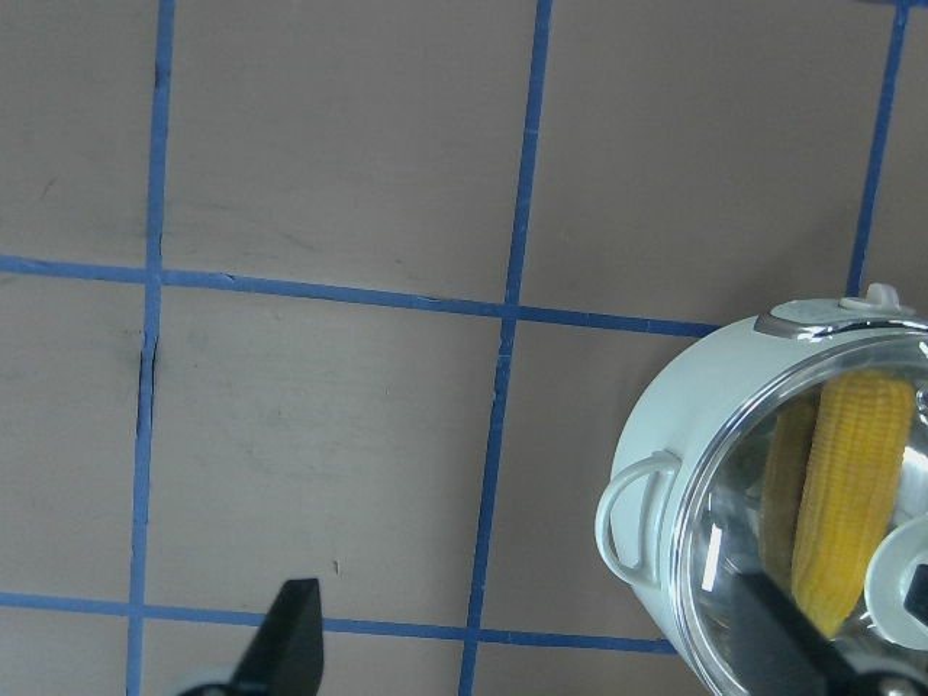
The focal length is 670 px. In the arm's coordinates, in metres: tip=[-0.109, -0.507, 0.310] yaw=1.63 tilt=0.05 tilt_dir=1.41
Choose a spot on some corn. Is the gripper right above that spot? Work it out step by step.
Corn: at (864, 412)
Spot straight below the gripper: (464, 381)
Gap right in the picture ≈ 0.229 m
Gap up in the picture ≈ -0.008 m
Picture right, in the arm's axes = (cos(yaw), sin(yaw)) = (cos(1.63), sin(1.63)) = (-0.059, 0.998)
Picture up, in the arm's axes = (-sin(yaw), cos(yaw)) = (-0.998, -0.059)
Move = gap right × picture right + gap up × picture up = 0.229 × (-0.059, 0.998) + (-0.008) × (-0.998, -0.059) = (-0.006, 0.229) m
Goal = tip + move = (-0.109, -0.507) + (-0.006, 0.229) = (-0.115, -0.278) m
Distance to move = √((-0.006)² + 0.229²) = 0.229 m
Lined up (within 0.02 m)? 0.229 ≥ 0.02, so no
